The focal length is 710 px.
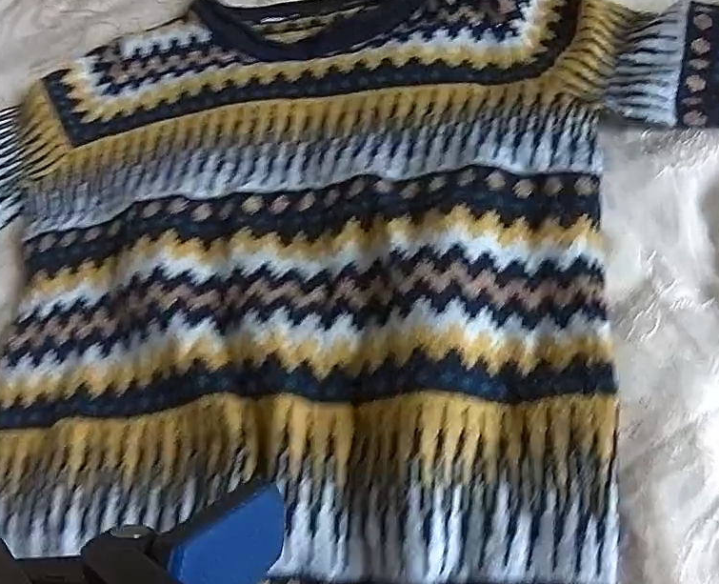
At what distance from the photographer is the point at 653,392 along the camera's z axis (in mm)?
330

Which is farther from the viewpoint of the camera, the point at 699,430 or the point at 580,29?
the point at 580,29

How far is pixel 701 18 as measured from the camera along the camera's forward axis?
1.421 ft

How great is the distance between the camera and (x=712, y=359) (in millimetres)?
334

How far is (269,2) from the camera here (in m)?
0.571

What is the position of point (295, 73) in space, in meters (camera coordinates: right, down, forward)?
(-0.051, -0.156, 0.498)

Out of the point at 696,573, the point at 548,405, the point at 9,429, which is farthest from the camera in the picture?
the point at 9,429

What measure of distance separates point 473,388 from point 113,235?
0.261 meters

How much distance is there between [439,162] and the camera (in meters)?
0.427

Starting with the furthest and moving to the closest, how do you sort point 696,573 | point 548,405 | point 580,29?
point 580,29, point 548,405, point 696,573

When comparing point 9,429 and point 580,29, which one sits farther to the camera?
point 580,29

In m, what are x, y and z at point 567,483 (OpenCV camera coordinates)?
(0.096, 0.090, 0.314)

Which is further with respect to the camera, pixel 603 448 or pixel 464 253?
pixel 464 253

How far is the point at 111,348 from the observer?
414mm

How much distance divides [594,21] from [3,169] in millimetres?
465

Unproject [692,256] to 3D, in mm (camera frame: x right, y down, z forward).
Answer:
(187, -22, 370)

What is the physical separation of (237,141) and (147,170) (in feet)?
0.219

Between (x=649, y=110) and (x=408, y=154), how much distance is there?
157 millimetres

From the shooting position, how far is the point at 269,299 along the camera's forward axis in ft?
1.288

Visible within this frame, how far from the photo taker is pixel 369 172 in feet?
1.404

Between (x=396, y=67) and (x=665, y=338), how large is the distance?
263 mm

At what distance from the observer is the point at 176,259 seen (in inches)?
16.53

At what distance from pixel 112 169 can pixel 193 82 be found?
0.090m
